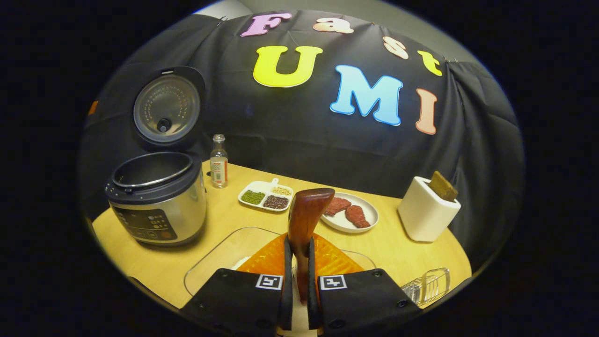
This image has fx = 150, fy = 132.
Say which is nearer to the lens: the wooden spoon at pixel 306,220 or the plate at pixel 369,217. the wooden spoon
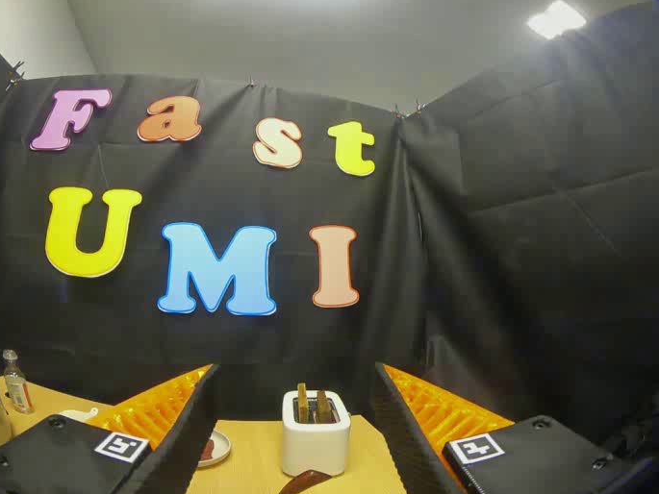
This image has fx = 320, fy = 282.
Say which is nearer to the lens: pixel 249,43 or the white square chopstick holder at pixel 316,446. the white square chopstick holder at pixel 316,446
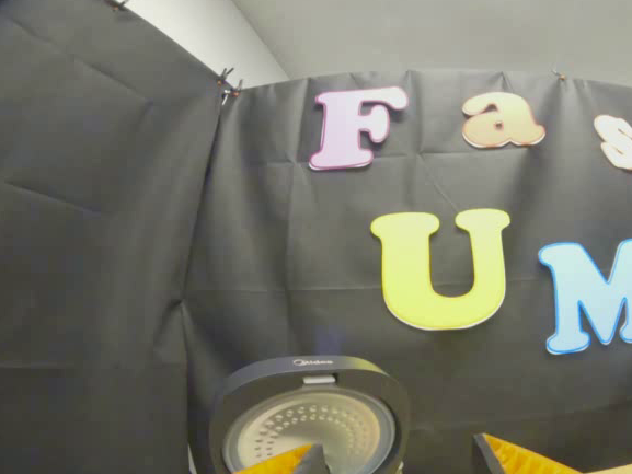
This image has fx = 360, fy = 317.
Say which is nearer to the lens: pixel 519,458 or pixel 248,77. pixel 519,458
